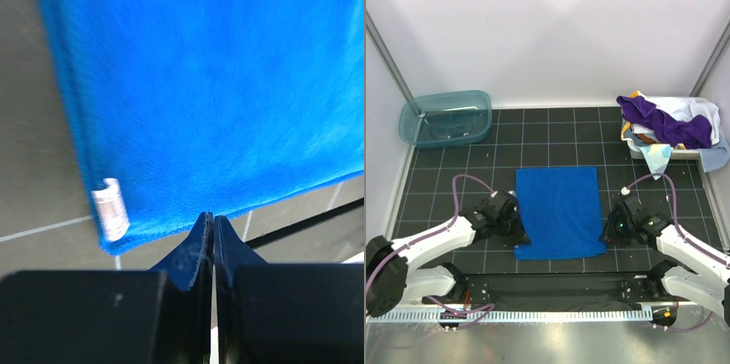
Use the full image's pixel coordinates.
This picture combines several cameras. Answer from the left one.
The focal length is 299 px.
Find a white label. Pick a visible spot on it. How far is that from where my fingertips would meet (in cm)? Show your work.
Where the fingertips would meet: at (213, 220), depth: about 14.9 cm
White label: at (109, 209), depth: about 15.0 cm
Ahead = object depth - fingertip depth = 15.0 - 14.9 = 0.1 cm
Right of the fingertips: about -5.2 cm
Down from the fingertips: about -0.5 cm
Total distance = sqrt(ahead^2 + right^2 + down^2) = sqrt(0.1^2 + (-5.2)^2 + (-0.5)^2) = 5.2 cm
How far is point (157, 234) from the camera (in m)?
0.186
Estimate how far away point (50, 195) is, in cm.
14.1
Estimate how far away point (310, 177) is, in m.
0.236
